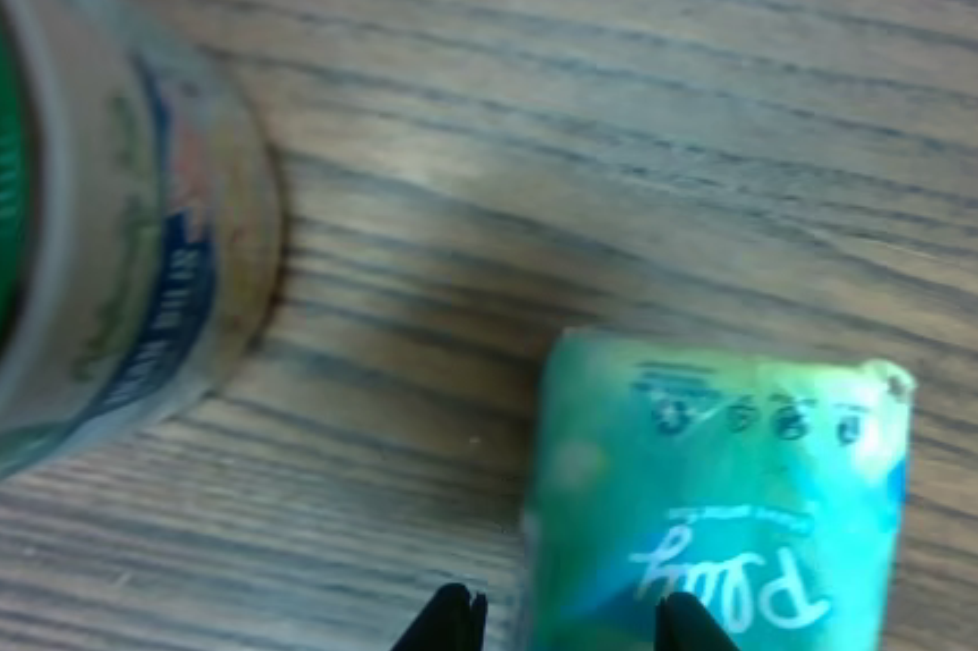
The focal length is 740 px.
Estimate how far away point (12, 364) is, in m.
0.060
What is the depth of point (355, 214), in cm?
11.8
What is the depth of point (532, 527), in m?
0.101
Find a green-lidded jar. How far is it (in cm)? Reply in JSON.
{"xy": [76, 232], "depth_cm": 6.2}
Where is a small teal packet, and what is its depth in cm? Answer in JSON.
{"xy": [720, 475], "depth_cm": 9.6}
